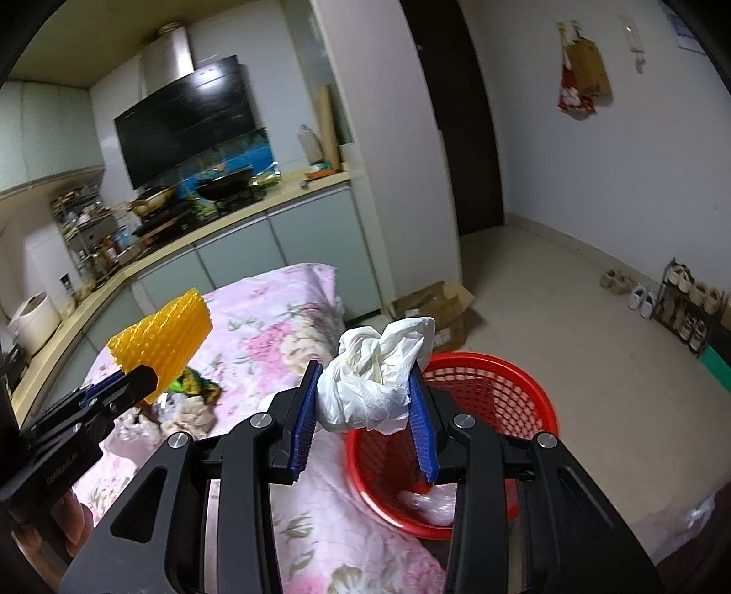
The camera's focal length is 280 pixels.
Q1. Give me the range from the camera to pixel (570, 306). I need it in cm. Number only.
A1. 116.1

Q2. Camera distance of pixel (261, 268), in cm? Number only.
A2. 121.0

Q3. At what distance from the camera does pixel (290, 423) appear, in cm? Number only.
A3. 7.6

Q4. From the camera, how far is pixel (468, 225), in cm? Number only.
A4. 211.4

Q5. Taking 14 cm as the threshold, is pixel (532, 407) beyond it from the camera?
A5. Yes.

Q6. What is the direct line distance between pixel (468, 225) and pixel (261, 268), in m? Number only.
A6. 1.659

